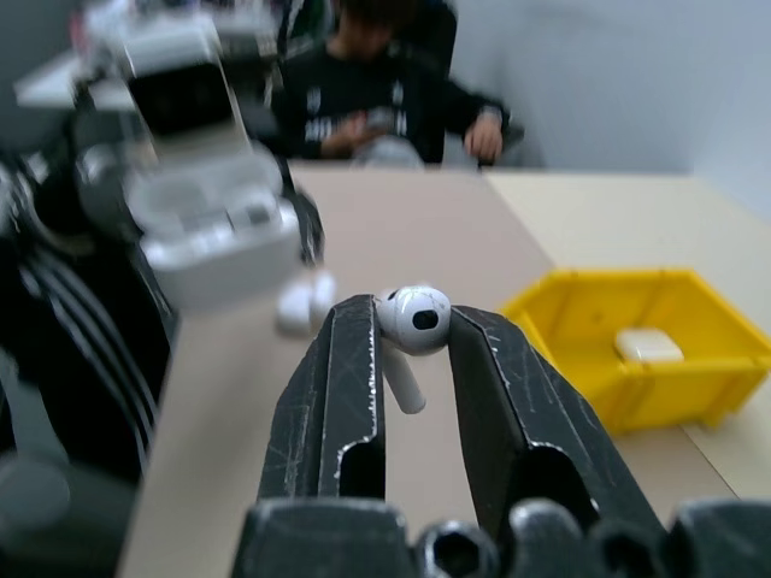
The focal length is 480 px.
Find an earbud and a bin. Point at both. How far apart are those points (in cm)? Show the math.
Earbud: pixel (413, 316), depth ≈ 9.3 cm
Bin: pixel (571, 313), depth ≈ 38.6 cm
Difference across the image ≈ 15.0 cm
Depth difference = 38.6 − 9.3 = 29.3 cm
Straight-line distance = √(difference across the image² + depth difference²) = √(15.0² + 29.3²) = 32.9 cm
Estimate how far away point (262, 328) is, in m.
0.393
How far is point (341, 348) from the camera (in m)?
0.073
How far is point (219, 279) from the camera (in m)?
0.151
